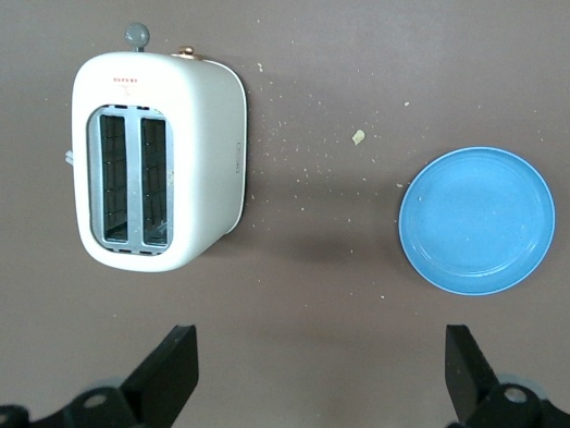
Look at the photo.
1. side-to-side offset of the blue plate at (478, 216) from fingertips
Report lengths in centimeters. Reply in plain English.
The left-right offset of the blue plate at (478, 216) with respect to the end effector is 17.9 cm right.
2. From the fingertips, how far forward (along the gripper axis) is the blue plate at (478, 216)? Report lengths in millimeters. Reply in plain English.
The gripper's remaining advance to be level with the blue plate at (478, 216) is 391 mm.
